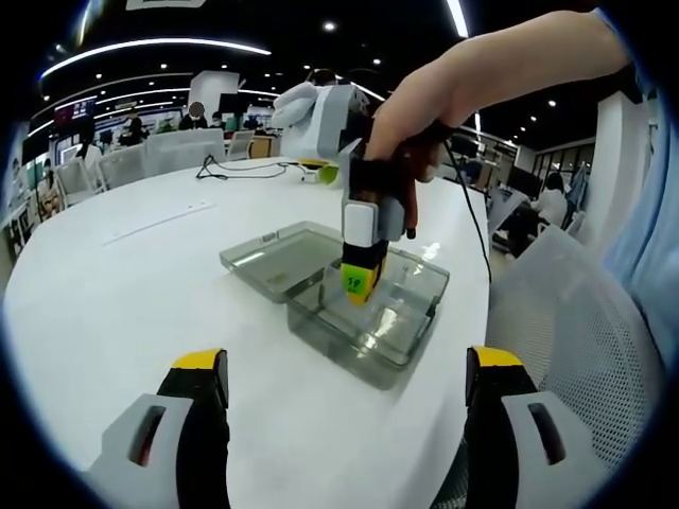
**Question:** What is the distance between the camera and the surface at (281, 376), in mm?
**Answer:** about 158 mm

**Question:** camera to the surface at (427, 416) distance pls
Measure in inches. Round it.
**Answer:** about 5 in

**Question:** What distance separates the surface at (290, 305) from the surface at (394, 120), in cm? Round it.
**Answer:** about 16 cm

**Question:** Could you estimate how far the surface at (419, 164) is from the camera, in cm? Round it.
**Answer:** about 16 cm

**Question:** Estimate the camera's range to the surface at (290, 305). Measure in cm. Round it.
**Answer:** about 18 cm

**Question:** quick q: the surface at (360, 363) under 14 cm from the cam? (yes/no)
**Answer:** no

